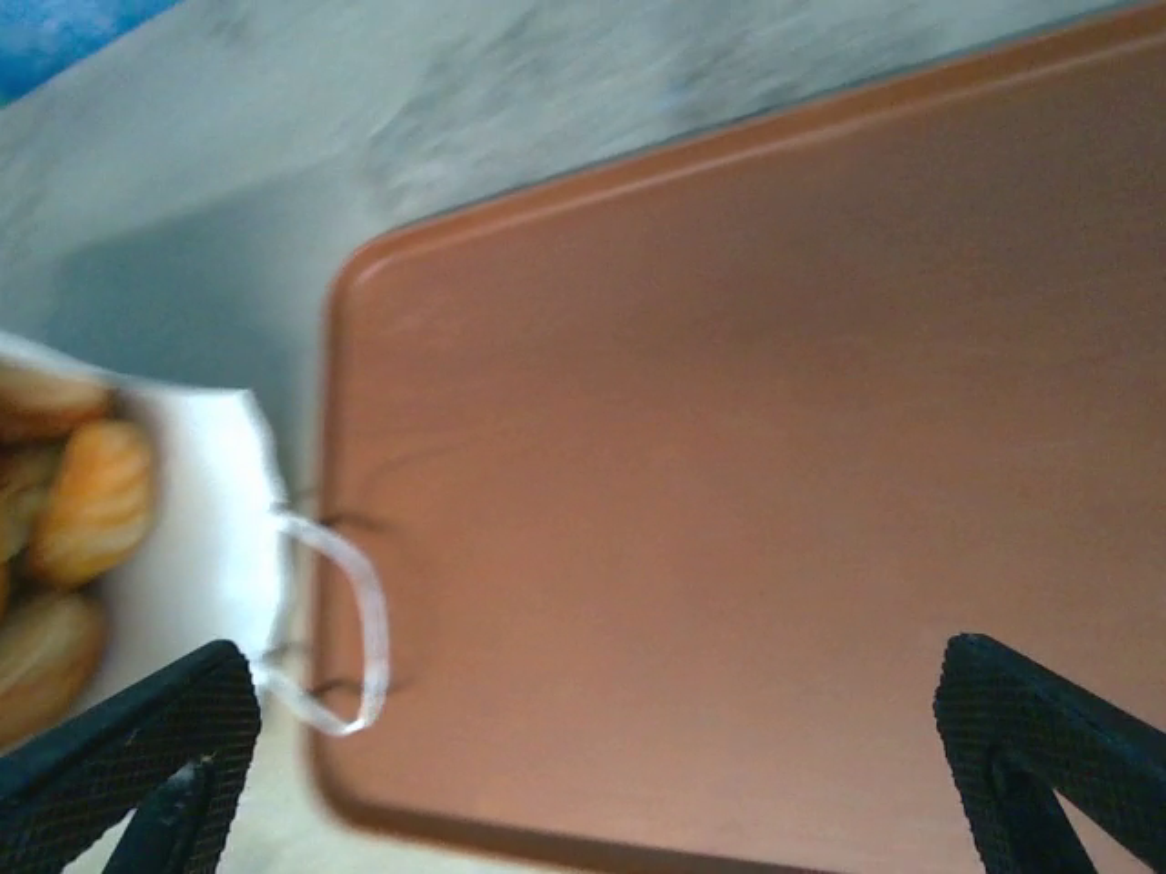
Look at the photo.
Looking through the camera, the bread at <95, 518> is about 0.361 meters away.
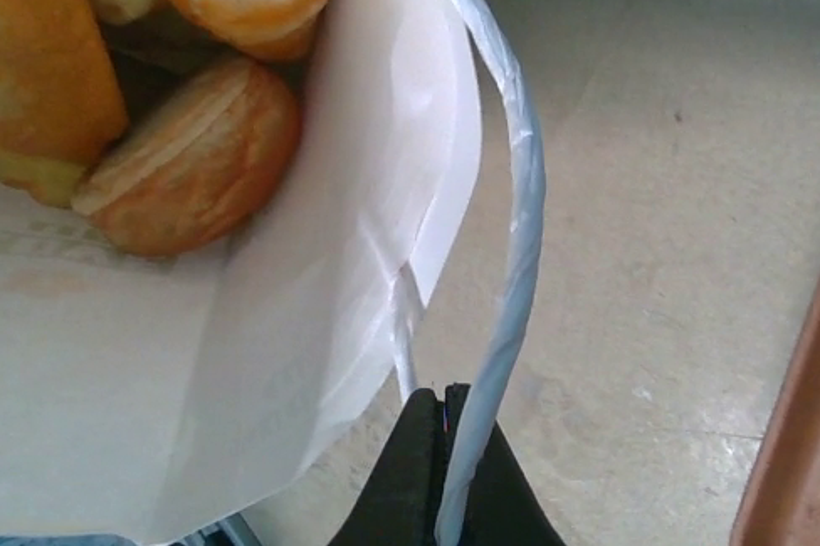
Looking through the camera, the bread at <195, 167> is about 0.191 meters away.
